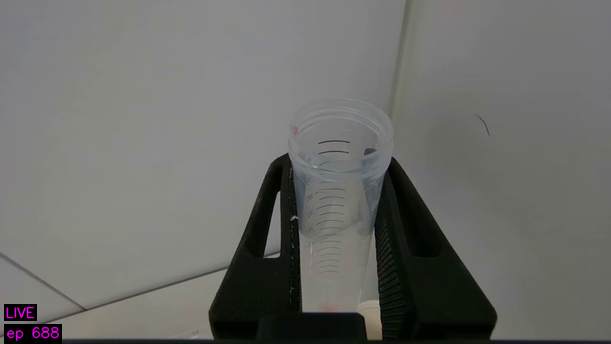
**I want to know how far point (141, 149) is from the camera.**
26.4 cm

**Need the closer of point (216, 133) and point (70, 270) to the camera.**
Point (216, 133)

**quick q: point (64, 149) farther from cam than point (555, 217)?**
Yep

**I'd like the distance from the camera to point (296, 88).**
27.3 cm

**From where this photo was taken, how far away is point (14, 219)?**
26.9 cm

